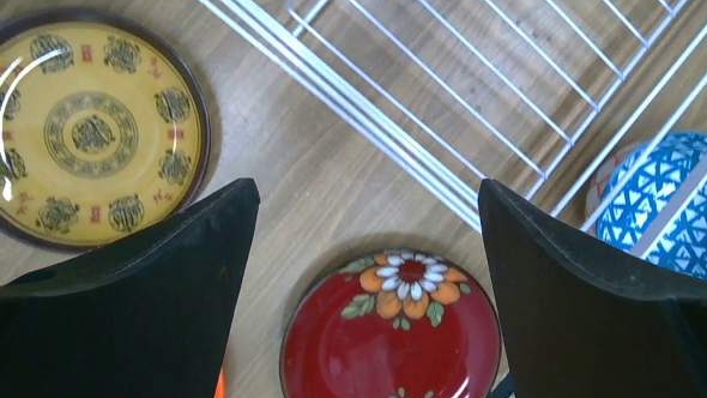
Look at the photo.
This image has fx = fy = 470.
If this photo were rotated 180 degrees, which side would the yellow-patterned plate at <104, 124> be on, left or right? right
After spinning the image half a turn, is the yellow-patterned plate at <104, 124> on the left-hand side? no
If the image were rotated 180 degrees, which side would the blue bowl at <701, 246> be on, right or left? left
